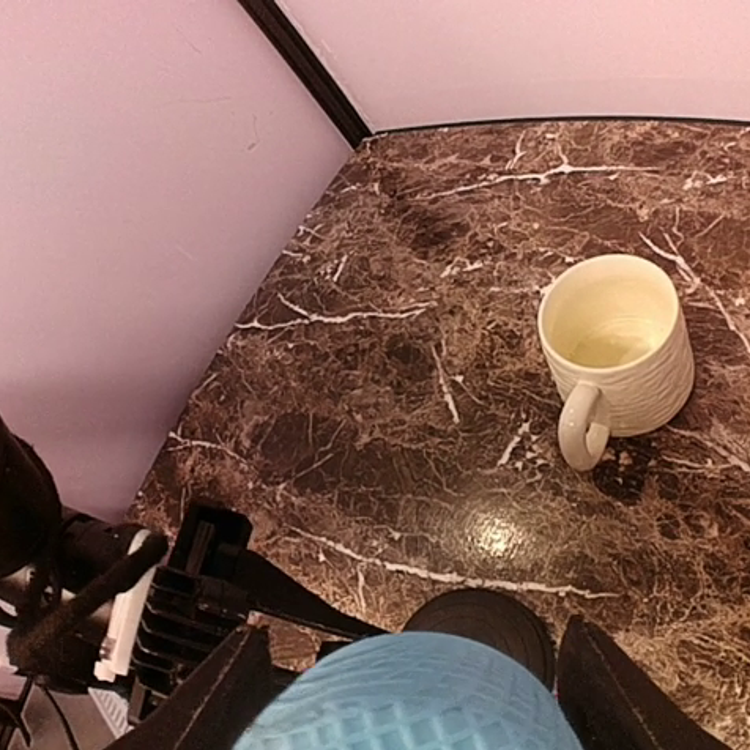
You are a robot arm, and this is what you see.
With the gripper as reference, the mug sits to the right.
The picture puts the mug at a depth of thirty-six centimetres.
